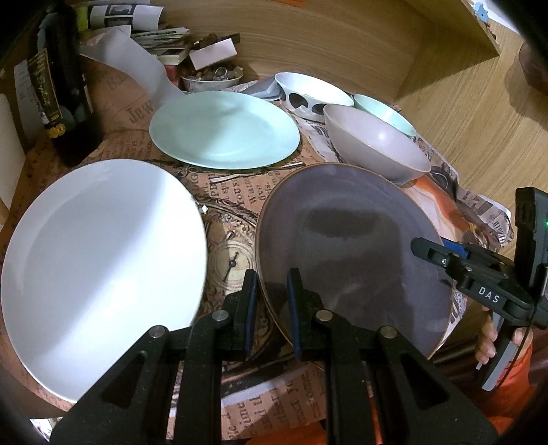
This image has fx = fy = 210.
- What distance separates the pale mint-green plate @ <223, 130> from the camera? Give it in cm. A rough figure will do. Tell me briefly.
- The depth of the pale mint-green plate @ <223, 130> is 24 centimetres.
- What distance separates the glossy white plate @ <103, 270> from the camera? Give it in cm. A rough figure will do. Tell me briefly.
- The depth of the glossy white plate @ <103, 270> is 11 centimetres.
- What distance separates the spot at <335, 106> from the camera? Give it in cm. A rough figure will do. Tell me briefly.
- The depth of the spot at <335, 106> is 25 centimetres.
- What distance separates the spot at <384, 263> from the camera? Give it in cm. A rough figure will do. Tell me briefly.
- The depth of the spot at <384, 263> is 17 centimetres.
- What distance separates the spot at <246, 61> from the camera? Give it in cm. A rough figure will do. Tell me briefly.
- The depth of the spot at <246, 61> is 32 centimetres.
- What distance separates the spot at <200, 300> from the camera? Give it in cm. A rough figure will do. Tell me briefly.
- The depth of the spot at <200, 300> is 10 centimetres.
